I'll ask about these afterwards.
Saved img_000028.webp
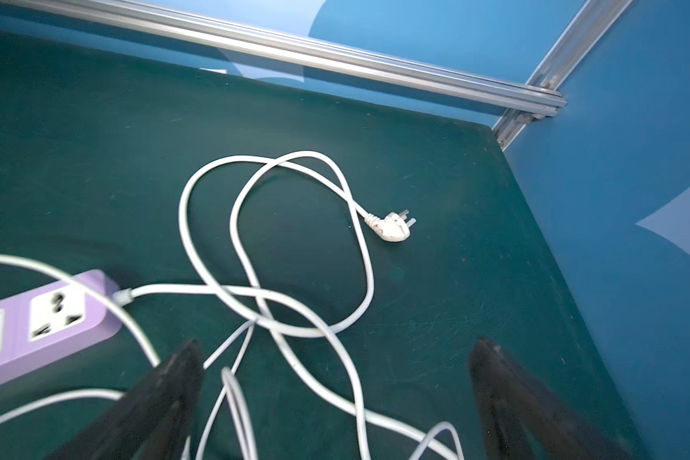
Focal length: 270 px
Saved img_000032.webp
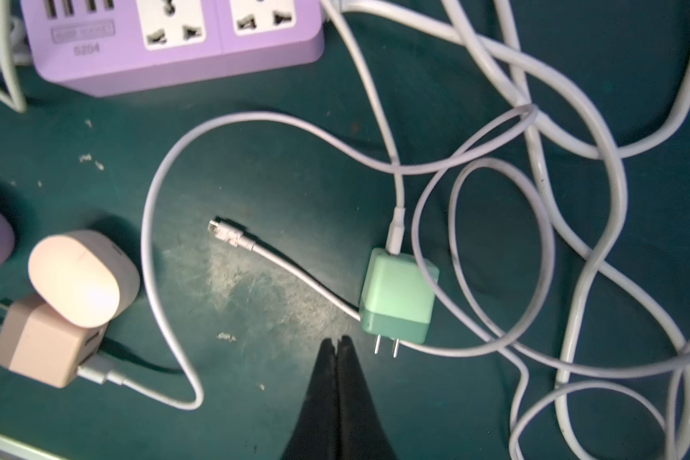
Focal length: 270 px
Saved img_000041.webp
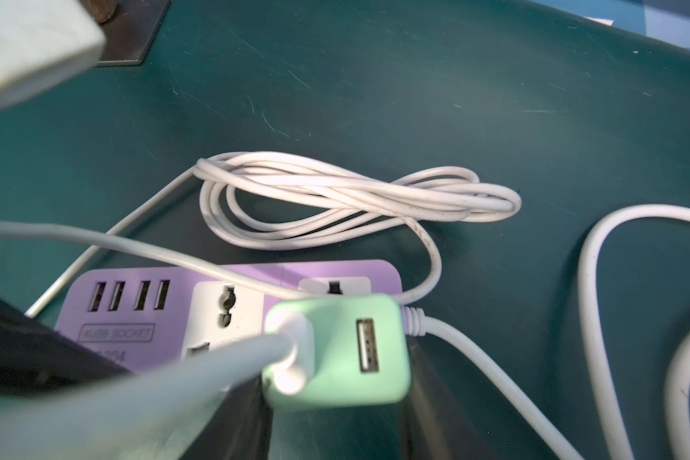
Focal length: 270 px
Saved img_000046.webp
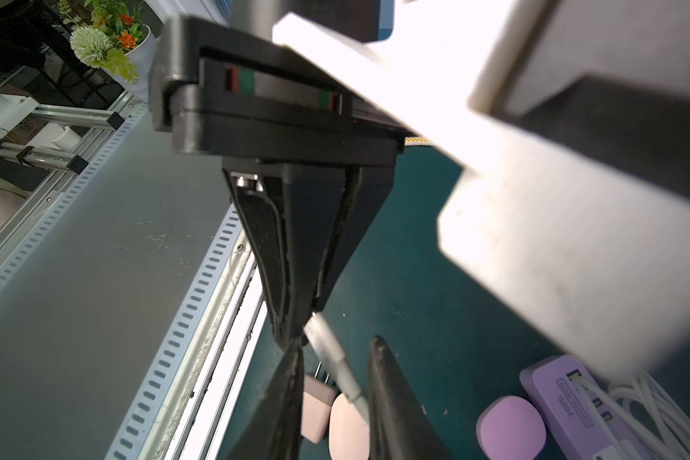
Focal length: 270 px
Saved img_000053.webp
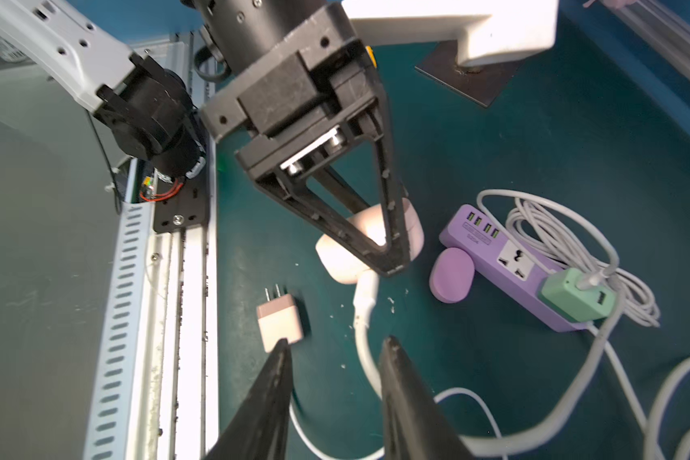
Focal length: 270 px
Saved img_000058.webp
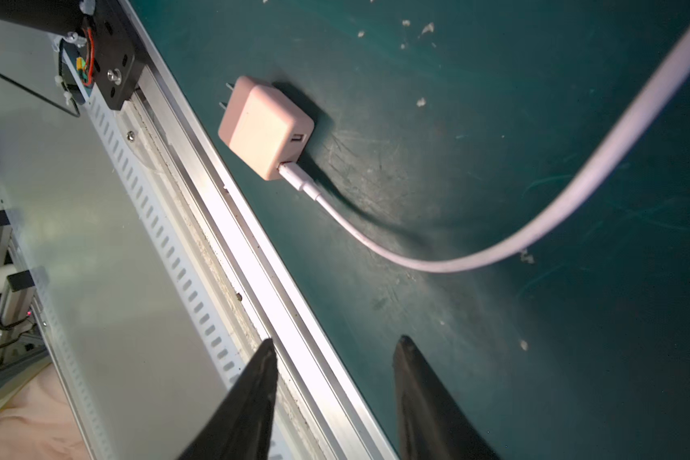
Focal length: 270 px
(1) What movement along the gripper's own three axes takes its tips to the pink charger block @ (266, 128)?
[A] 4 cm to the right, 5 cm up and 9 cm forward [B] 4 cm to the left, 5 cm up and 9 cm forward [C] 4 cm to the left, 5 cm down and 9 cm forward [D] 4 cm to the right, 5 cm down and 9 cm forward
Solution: [B]
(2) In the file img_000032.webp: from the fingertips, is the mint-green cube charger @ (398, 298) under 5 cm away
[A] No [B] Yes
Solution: [A]
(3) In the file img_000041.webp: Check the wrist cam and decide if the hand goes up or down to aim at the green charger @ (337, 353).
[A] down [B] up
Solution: [B]
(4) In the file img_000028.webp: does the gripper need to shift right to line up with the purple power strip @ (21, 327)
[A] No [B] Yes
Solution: [A]
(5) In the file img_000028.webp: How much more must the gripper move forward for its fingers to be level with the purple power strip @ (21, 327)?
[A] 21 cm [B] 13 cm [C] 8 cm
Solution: [C]
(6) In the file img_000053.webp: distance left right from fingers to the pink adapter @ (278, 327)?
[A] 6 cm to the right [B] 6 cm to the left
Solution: [B]
